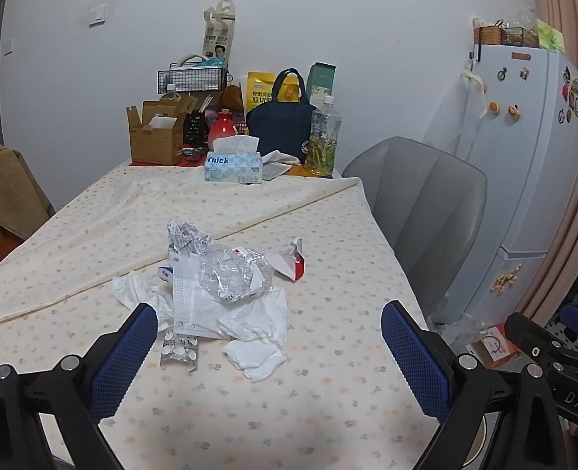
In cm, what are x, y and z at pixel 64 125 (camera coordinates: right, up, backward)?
(-112.2, 54.7, -97.8)

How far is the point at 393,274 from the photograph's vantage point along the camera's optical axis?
42.6 cm

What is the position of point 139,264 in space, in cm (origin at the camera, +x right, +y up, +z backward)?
(-21.0, -4.4, -35.1)

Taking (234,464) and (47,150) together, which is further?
(47,150)

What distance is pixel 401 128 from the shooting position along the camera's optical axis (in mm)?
1148

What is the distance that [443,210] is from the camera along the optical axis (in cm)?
65.9

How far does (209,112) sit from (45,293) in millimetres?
883

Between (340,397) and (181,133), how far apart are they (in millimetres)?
759

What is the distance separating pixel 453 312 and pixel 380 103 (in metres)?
1.042

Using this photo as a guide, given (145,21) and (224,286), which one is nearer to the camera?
(224,286)

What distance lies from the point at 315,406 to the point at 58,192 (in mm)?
1651

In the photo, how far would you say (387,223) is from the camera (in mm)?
815

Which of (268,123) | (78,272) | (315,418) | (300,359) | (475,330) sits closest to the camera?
(315,418)

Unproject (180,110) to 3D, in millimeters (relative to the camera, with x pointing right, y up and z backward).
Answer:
(-287, 336, -653)

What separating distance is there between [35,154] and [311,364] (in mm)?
1719

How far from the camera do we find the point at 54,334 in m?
0.222

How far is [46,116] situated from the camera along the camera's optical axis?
0.927m

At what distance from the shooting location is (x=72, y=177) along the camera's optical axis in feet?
3.664

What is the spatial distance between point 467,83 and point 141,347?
1.488 metres

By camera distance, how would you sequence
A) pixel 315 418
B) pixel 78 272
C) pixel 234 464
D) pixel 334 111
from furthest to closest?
pixel 334 111, pixel 78 272, pixel 315 418, pixel 234 464

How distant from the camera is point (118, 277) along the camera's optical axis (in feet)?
1.053

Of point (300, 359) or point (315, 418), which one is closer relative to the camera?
point (315, 418)

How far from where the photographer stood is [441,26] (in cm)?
87.9
